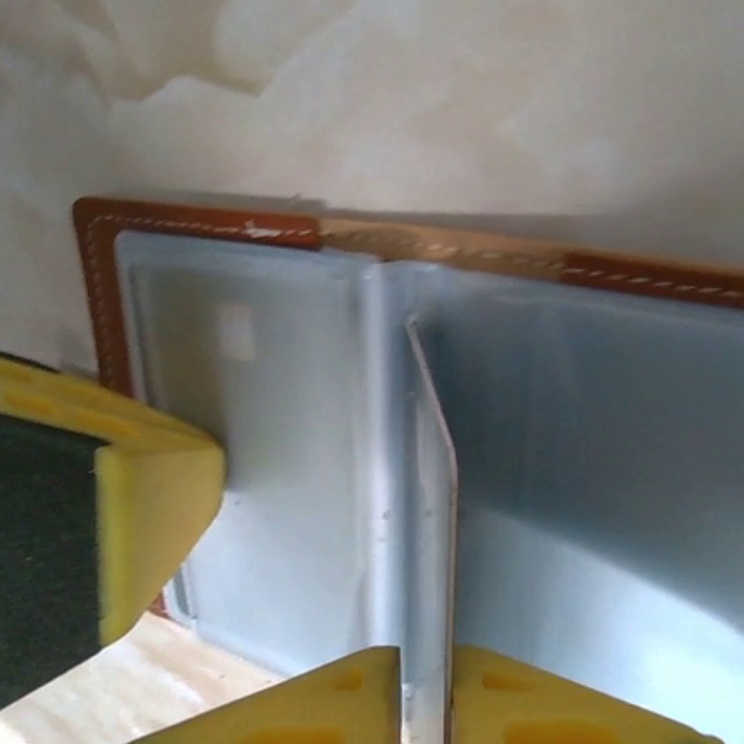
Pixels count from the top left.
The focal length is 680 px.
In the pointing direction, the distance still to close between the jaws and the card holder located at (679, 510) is 2.3cm.
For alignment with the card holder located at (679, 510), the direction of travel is right.
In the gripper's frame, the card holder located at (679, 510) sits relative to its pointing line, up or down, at 1.2cm up.
